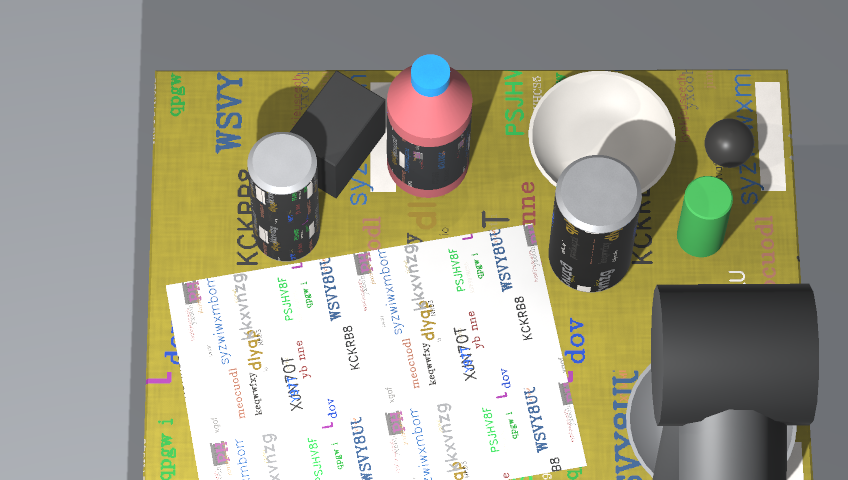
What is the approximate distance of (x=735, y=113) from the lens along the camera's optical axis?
8.560ft

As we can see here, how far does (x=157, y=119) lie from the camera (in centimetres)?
260.0

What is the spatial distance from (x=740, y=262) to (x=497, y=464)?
26.1 centimetres

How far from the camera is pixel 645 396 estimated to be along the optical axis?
8.168 feet

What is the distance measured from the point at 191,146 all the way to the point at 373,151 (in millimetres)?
147

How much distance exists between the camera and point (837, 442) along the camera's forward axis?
10.761 ft

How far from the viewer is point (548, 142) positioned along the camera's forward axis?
8.483 feet

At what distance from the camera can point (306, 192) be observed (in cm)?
244.5

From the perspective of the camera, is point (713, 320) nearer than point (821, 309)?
Yes

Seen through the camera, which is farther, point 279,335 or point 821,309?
point 821,309

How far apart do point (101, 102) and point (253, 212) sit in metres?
0.966

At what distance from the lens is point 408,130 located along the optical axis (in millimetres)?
2476

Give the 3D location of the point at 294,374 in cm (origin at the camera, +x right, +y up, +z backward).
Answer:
(-10.1, -10.5, -251.0)

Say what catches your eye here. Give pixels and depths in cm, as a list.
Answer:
- cylinder (704, 216): 248.8 cm
- bowl (602, 126): 259.8 cm

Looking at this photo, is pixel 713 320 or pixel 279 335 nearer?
pixel 713 320

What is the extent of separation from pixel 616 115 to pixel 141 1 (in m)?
1.006

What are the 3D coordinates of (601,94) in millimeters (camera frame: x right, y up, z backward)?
(144, 118, -2602)

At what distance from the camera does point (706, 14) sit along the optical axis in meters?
3.483
